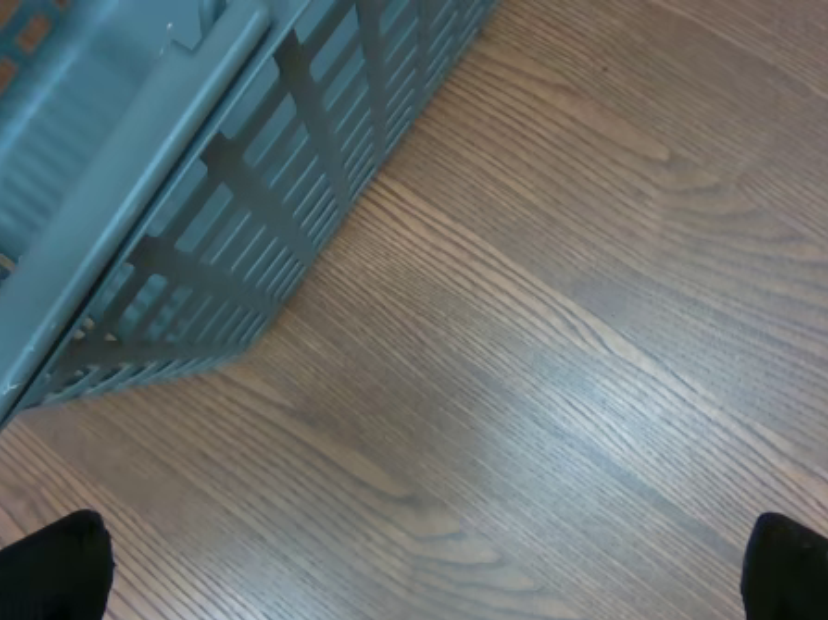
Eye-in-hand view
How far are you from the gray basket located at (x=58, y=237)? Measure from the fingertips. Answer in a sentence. It measures 10.9 centimetres.
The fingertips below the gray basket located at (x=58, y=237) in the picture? Yes.
